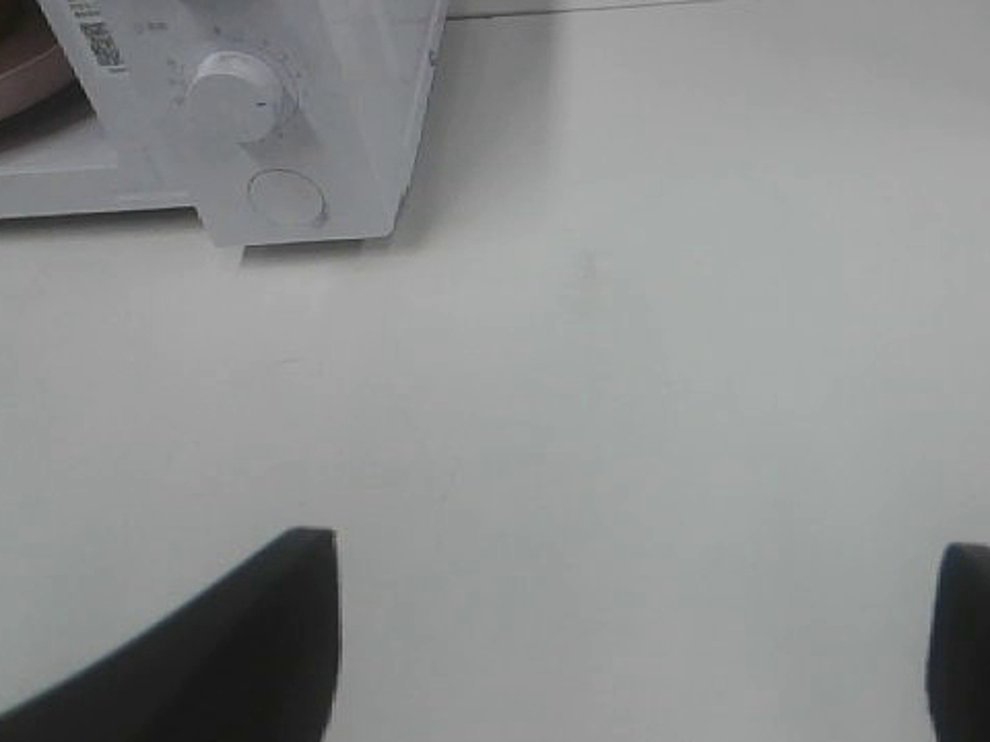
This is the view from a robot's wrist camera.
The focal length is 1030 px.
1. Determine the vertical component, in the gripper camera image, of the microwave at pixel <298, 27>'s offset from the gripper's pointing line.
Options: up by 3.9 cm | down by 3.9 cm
up by 3.9 cm
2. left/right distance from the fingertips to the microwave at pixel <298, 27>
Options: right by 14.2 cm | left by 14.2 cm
left by 14.2 cm
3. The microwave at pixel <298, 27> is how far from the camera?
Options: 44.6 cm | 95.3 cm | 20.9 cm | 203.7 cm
44.6 cm
